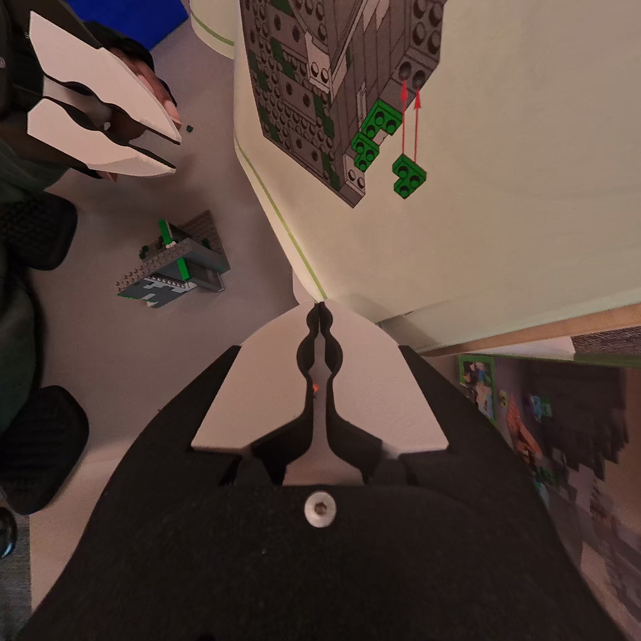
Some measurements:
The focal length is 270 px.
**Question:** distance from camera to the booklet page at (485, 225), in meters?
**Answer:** The booklet page at (485, 225) lies at roughly 0.062 m from the camera.

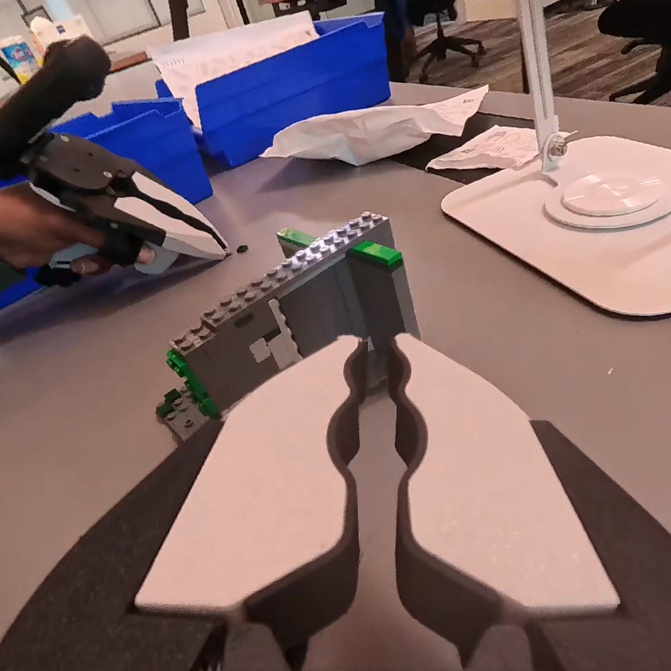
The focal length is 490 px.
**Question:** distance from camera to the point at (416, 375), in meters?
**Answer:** The point at (416, 375) lies at roughly 0.107 m from the camera.

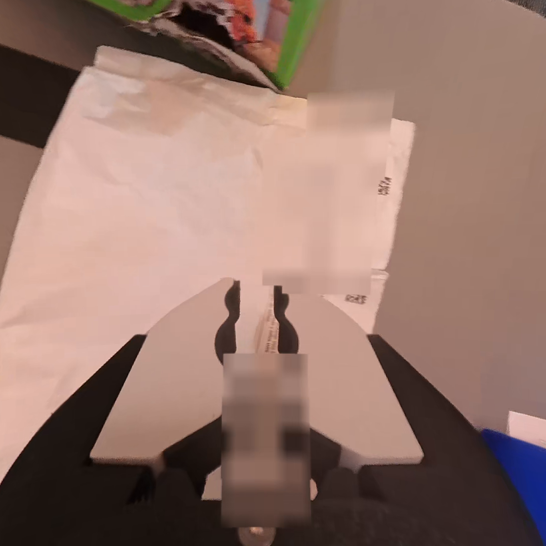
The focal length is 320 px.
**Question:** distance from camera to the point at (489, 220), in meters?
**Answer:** The point at (489, 220) lies at roughly 0.217 m from the camera.

